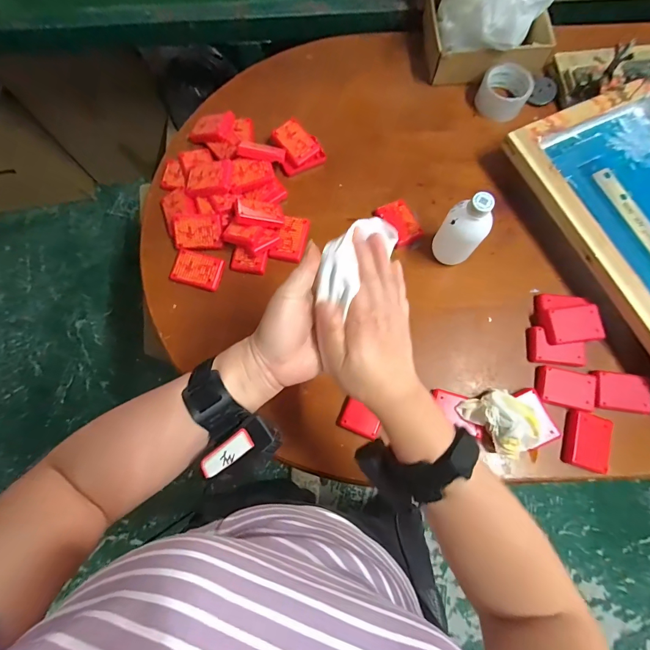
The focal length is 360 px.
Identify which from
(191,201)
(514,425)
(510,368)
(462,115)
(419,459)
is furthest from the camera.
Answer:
(462,115)

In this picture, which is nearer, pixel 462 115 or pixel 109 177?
pixel 462 115

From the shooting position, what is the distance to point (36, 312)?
1410mm

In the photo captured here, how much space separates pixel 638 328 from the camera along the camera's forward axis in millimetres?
532

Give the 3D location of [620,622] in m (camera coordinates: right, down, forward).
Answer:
(0.906, 0.914, 1.098)

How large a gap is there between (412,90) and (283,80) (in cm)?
25.9

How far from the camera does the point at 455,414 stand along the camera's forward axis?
53.0 centimetres

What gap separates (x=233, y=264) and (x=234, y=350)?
1.091 ft

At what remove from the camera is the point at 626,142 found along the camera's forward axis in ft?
2.019

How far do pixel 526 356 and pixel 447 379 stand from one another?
0.433 ft

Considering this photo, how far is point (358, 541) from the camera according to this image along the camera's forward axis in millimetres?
342

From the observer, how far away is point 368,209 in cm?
65.4

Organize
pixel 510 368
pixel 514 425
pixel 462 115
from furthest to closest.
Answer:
pixel 462 115, pixel 510 368, pixel 514 425

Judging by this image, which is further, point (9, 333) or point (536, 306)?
point (9, 333)

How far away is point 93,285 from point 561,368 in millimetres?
1645

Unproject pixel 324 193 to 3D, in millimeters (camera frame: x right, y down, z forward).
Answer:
(-2, -242, 662)

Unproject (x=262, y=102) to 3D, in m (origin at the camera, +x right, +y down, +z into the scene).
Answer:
(-0.123, -0.437, 0.703)

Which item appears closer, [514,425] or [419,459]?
[419,459]

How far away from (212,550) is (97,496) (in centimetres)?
13.4

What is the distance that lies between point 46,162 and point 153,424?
1744mm

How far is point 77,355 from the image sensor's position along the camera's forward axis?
1337 millimetres

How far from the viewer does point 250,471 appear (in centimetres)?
119.6

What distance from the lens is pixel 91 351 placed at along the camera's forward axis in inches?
53.40
